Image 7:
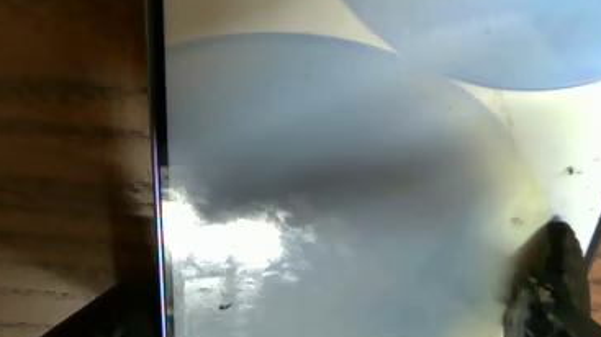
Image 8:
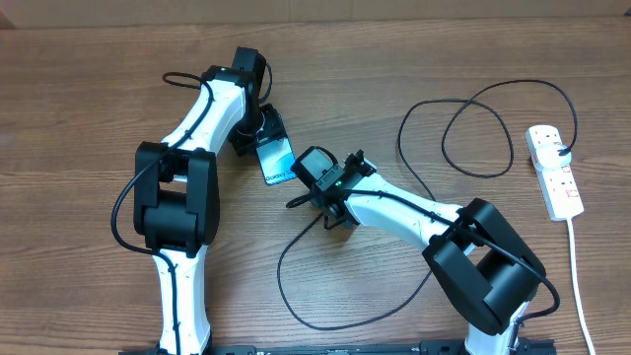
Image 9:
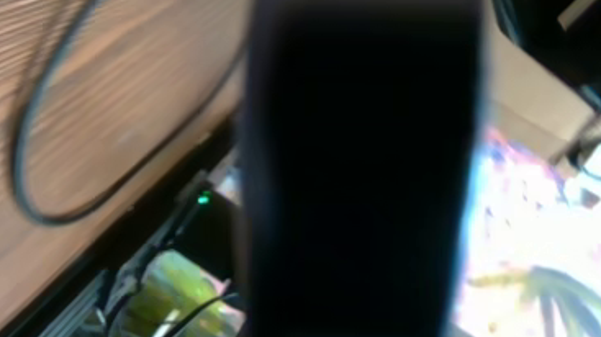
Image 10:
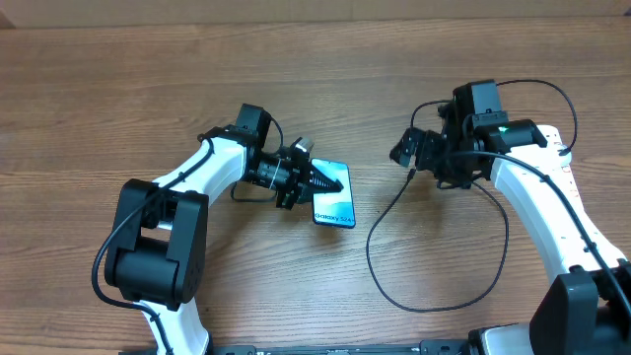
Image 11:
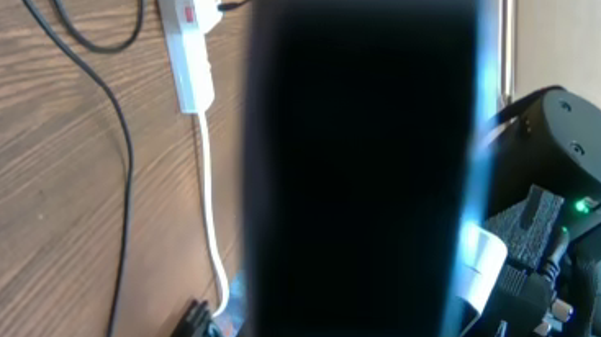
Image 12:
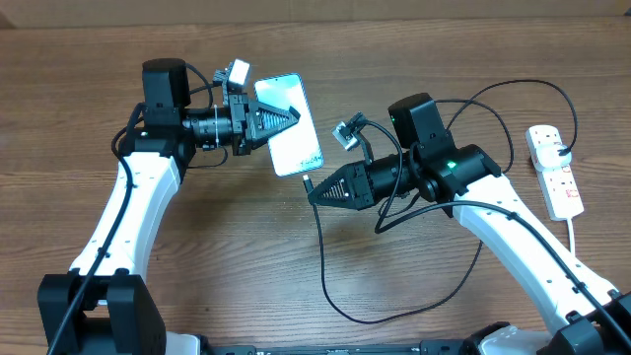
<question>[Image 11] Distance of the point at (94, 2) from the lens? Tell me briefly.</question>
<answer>47.0 centimetres, roughly.</answer>
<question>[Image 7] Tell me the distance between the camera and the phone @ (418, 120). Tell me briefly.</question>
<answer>8.2 centimetres, roughly.</answer>
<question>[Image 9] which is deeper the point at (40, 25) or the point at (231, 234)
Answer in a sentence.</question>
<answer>The point at (231, 234) is farther.</answer>
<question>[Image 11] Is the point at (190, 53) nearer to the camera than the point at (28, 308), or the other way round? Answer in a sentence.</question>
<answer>It looks like the point at (28, 308) is nearer.</answer>
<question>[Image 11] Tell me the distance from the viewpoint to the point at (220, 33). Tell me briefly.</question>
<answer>76.1 centimetres or so.</answer>
